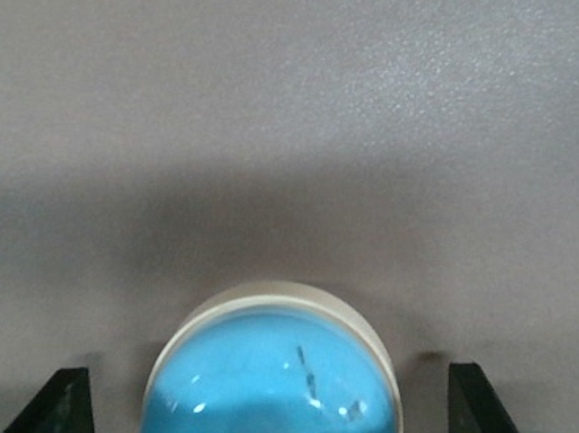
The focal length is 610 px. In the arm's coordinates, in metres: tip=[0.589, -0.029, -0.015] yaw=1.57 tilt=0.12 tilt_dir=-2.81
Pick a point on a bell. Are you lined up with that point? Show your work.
Bell: pixel (272, 421)
Where the gripper would land: (269, 377)
Offset right in the picture ~ 0.005 m
Offset up in the picture ~ 0.007 m (measured in the arm's xy plane; from this camera angle, the point appears below the landing spot)
Picture right, in the arm's axes = (cos(yaw), sin(yaw)) = (cos(1.57), sin(1.57)) = (0.001, 1.000)
Picture up, in the arm's axes = (-sin(yaw), cos(yaw)) = (-1.000, 0.001)
Move = offset right * picture right + offset up * picture up = 0.005 * (0.001, 1.000) + 0.007 * (-1.000, 0.001) = (-0.007, 0.005) m
Target = tip + move = (0.589, -0.029) + (-0.007, 0.005) = (0.582, -0.024) m
Distance to move = sqrt((-0.007)**2 + 0.005**2) = 0.009 m
Lined up (within 0.02 m)? 0.009 < 0.02, so yes
